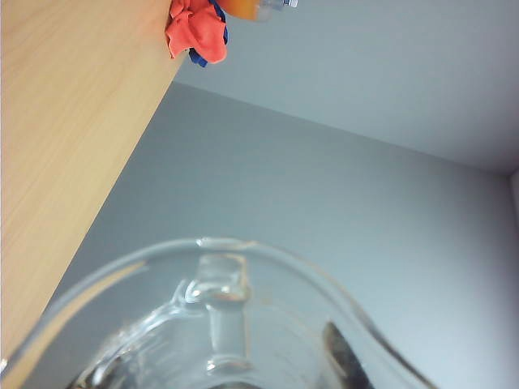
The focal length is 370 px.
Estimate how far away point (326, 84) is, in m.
2.20
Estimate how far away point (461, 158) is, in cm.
239.5
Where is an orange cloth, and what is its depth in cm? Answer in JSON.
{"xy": [195, 27], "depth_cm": 77.5}
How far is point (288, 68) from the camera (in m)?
2.18
